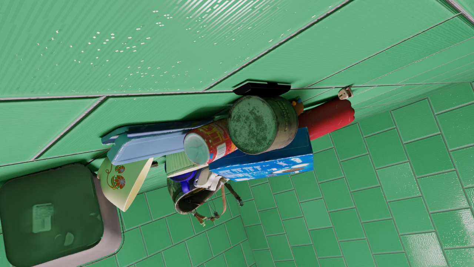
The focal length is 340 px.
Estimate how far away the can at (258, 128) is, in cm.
53.9
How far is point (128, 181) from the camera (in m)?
0.603
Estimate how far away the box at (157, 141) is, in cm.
55.2
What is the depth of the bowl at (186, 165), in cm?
84.8
